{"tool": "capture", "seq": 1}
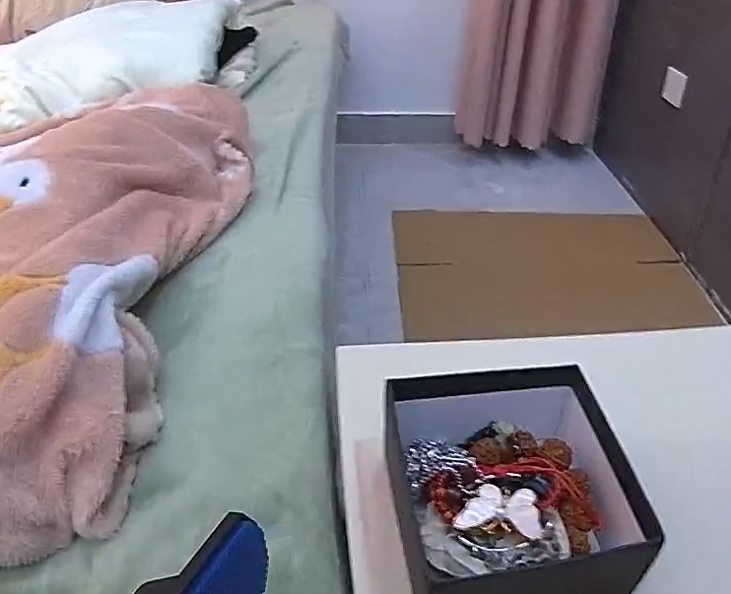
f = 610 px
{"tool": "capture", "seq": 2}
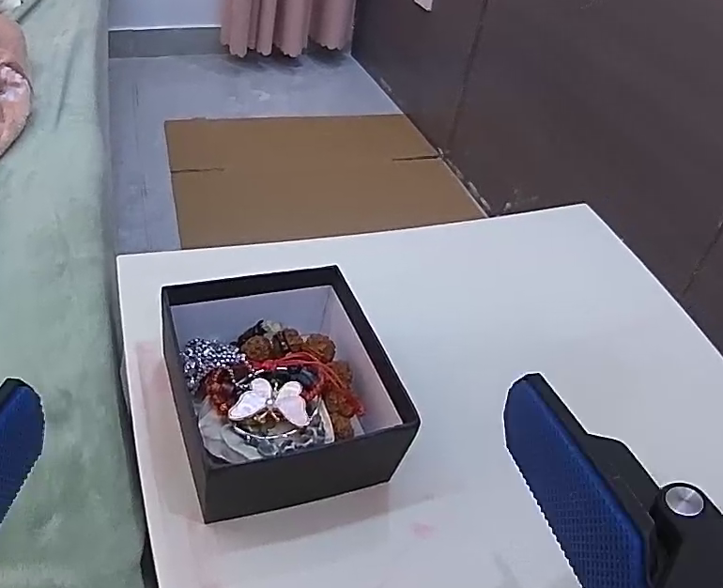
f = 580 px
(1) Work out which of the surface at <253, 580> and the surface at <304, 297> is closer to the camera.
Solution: surface at <253, 580>
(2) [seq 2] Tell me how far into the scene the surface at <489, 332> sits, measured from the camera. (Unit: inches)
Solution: 16
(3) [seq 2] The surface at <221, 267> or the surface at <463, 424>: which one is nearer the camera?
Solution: surface at <463, 424>
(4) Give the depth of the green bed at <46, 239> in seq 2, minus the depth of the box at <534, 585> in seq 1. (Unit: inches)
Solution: 7
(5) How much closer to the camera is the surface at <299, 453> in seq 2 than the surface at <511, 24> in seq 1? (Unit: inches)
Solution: 50
